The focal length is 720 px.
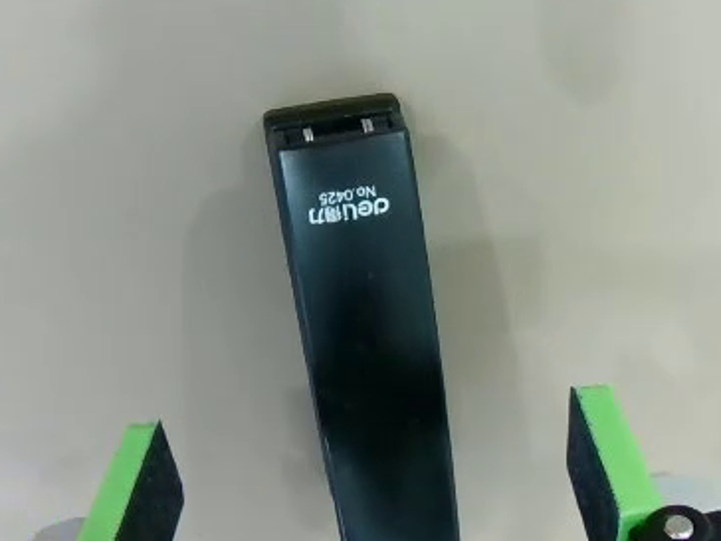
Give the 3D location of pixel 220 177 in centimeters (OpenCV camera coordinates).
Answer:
(-3.5, -2.3, 17.5)

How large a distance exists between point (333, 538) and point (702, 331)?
0.139 metres

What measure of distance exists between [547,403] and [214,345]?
0.338 ft

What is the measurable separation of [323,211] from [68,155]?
0.239ft

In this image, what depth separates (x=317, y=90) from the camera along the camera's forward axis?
6.63 inches

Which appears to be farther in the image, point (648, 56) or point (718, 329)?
point (718, 329)

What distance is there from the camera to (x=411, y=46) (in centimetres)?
16.7

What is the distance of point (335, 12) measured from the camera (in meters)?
0.161

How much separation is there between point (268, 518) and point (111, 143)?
0.130 meters

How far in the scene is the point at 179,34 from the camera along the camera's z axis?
15.9 cm

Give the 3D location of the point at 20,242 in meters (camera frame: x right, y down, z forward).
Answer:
(-0.090, -0.006, 0.176)

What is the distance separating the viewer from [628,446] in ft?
0.384

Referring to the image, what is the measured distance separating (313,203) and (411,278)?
25 mm

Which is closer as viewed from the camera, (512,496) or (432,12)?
(432,12)

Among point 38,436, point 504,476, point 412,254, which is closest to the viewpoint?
point 412,254

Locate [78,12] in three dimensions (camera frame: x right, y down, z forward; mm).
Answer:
(-67, -61, 153)

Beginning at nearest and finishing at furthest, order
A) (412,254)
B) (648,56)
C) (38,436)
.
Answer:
(412,254)
(648,56)
(38,436)

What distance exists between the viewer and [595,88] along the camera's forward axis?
0.176 metres

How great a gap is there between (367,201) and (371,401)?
0.137ft

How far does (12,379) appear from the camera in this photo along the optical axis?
0.193 meters

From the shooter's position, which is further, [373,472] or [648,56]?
[648,56]

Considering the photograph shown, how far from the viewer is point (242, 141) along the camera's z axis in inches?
6.76

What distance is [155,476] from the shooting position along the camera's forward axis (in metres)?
0.129
